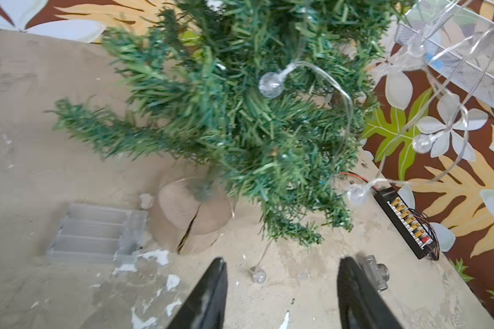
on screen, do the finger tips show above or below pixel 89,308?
above
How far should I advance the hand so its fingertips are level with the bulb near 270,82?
10.9 centimetres
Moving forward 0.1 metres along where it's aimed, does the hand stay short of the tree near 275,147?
nope
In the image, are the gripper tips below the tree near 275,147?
yep
